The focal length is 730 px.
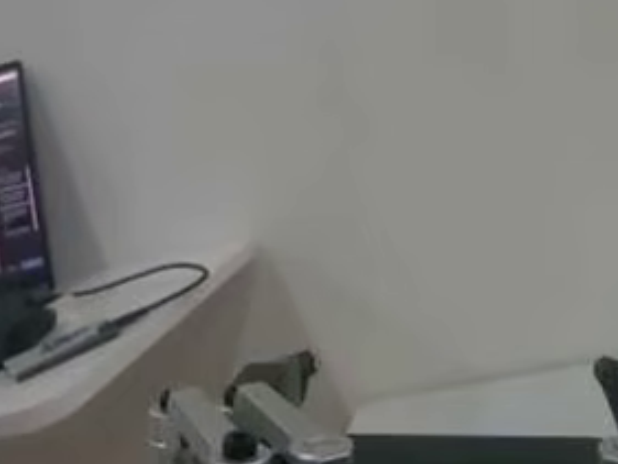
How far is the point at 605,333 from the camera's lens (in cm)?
71.6

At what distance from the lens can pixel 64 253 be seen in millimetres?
896

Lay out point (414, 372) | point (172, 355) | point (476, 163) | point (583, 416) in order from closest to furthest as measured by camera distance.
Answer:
1. point (583, 416)
2. point (476, 163)
3. point (414, 372)
4. point (172, 355)

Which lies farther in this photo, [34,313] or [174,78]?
[174,78]

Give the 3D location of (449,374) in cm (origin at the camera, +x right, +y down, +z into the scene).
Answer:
(15.4, 15.5, 78.3)

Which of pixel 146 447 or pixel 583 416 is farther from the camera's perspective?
pixel 146 447

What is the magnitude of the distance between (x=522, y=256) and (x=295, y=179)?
0.253 m

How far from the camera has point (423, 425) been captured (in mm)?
725

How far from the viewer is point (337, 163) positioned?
0.766 m

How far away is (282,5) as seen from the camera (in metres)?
0.743

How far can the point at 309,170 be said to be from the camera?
2.552 feet

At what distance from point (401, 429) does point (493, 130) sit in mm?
314

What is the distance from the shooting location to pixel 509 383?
0.741 meters

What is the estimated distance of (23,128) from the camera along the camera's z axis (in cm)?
83.8

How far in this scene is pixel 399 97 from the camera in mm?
727

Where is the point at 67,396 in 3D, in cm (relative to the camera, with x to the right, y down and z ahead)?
(-15.6, 10.8, 51.5)

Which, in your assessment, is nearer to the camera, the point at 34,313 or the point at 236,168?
the point at 34,313

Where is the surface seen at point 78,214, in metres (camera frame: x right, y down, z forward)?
(-0.258, -0.022, 0.880)

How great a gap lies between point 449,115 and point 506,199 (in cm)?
10.3

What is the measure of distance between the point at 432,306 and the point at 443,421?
0.120 metres

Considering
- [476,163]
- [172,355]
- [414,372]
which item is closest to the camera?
[476,163]

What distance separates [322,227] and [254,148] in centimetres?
11.2

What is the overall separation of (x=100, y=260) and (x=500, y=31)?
0.520 m
